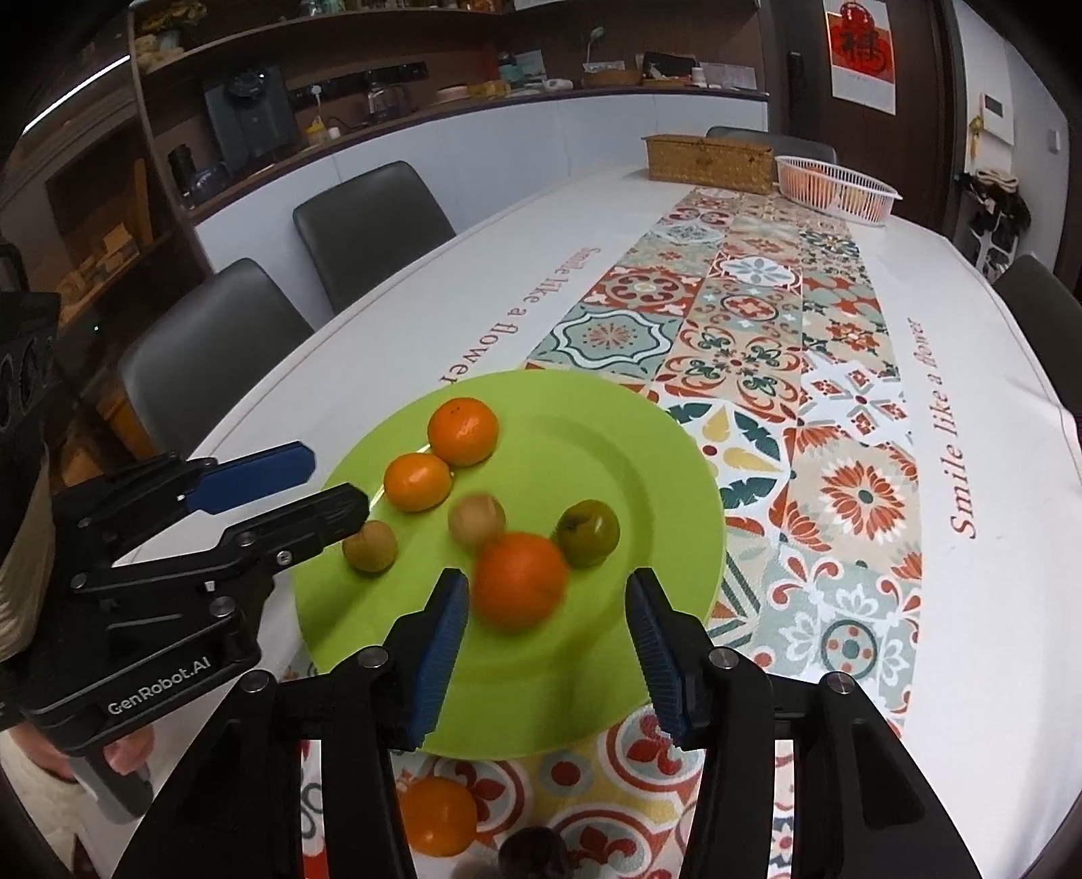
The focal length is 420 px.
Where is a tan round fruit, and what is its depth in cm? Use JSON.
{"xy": [370, 550], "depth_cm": 19.0}
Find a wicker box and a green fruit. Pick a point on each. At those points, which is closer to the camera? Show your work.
Wicker box: at (677, 157), depth ≈ 63.2 cm
Green fruit: at (587, 532), depth ≈ 17.5 cm
Depths: 17.5 < 63.2
Closer to the camera: green fruit
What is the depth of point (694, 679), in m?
0.07
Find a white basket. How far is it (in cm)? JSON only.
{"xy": [836, 191], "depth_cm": 47.4}
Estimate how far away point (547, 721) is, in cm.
13.5
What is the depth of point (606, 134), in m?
1.37
